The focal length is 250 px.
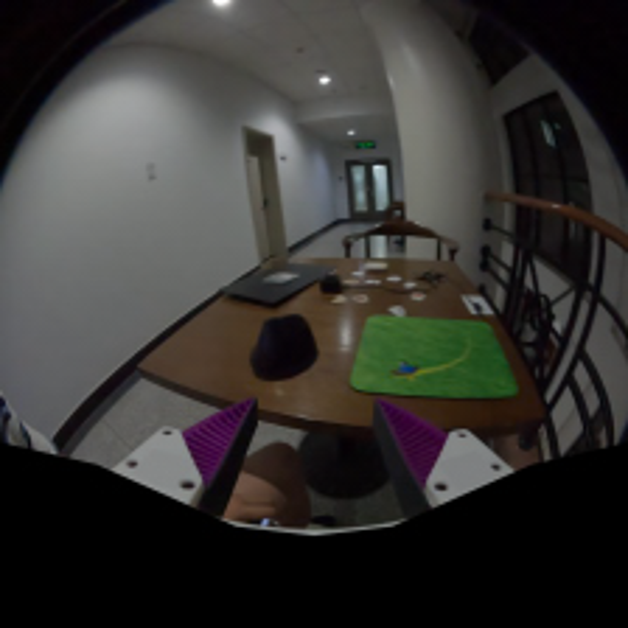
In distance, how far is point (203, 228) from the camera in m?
2.149

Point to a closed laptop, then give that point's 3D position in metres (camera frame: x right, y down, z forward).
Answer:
(273,284), at (-0.115, -0.080, 0.679)

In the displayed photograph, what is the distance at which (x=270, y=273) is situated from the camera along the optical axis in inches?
30.72

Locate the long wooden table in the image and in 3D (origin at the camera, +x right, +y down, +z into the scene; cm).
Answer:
(239, 337), at (-14.7, 4.8, 46.5)

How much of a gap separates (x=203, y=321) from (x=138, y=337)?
5.097 feet

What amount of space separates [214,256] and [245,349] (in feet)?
7.415

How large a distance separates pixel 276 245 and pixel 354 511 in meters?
3.771

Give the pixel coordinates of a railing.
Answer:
[550, 253]

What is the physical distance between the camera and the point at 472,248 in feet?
4.439

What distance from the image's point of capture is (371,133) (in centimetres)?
449.6

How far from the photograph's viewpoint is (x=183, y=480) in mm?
62

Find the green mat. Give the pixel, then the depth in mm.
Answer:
[435, 354], 355 mm

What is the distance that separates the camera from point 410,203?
1.636 metres

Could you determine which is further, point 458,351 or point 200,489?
point 458,351

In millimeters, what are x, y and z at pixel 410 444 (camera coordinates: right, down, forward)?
(44, 60, 95)

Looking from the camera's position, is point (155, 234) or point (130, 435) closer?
point (130, 435)

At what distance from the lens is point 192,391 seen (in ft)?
1.126

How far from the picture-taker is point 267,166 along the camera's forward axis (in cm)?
324.9

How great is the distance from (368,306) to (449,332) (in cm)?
19.0

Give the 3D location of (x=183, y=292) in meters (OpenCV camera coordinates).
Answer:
(-1.209, -0.187, 2.038)

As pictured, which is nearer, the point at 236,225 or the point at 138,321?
the point at 138,321
